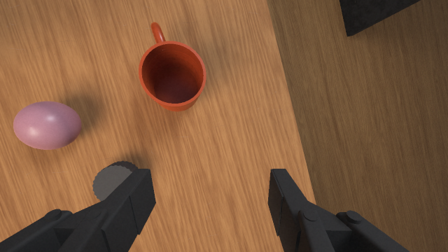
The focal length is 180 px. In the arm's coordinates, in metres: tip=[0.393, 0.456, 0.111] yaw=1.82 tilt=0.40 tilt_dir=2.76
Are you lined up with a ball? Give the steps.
Ball: pixel (47, 126)
Where the gripper would land: (193, 147)
Offset right in the image ≈ -0.154 m
Offset up in the image ≈ 0.034 m
Image right, in the arm's axes = (cos(yaw), sin(yaw)) = (cos(1.82), sin(1.82)) = (-0.247, 0.969)
Image up, in the arm's axes = (-sin(yaw), cos(yaw)) = (-0.969, -0.247)
Move = offset right × image right + offset up × image up = -0.154 × (-0.247, 0.969) + 0.034 × (-0.969, -0.247) = (0.005, -0.158) m
New position = tip + move = (0.393, 0.456) + (0.005, -0.158) = (0.398, 0.298) m
Distance to move = √(0.005² + (-0.158)²) = 0.158 m
Lined up (within 0.02 m)? 0.158 ≥ 0.02, so no
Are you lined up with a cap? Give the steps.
Cap: pixel (111, 178)
Where the gripper would land: (193, 147)
Offset right in the image ≈ -0.103 m
Offset up in the image ≈ -0.034 m
Image right, in the arm's axes = (cos(yaw), sin(yaw)) = (cos(1.82), sin(1.82)) = (-0.247, 0.969)
Image up, in the arm's axes = (-sin(yaw), cos(yaw)) = (-0.969, -0.247)
Move = offset right × image right + offset up × image up = -0.103 × (-0.247, 0.969) + (-0.034) × (-0.969, -0.247) = (0.058, -0.091) m
New position = tip + move = (0.393, 0.456) + (0.058, -0.091) = (0.451, 0.365) m
Distance to move = √(0.058² + (-0.091)²) = 0.108 m
Lined up (within 0.02 m)? 0.108 ≥ 0.02, so no
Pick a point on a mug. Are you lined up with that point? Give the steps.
Mug: pixel (171, 72)
Where the gripper would land: (193, 147)
Offset right in the image ≈ -0.031 m
Offset up in the image ≈ 0.110 m
Image right, in the arm's axes = (cos(yaw), sin(yaw)) = (cos(1.82), sin(1.82)) = (-0.247, 0.969)
Image up, in the arm's axes = (-sin(yaw), cos(yaw)) = (-0.969, -0.247)
Move = offset right × image right + offset up × image up = -0.031 × (-0.247, 0.969) + 0.110 × (-0.969, -0.247) = (-0.099, -0.057) m
New position = tip + move = (0.393, 0.456) + (-0.099, -0.057) = (0.294, 0.399) m
Distance to move = √((-0.099)² + (-0.057)²) = 0.114 m
Lined up (within 0.02 m)? 0.114 ≥ 0.02, so no
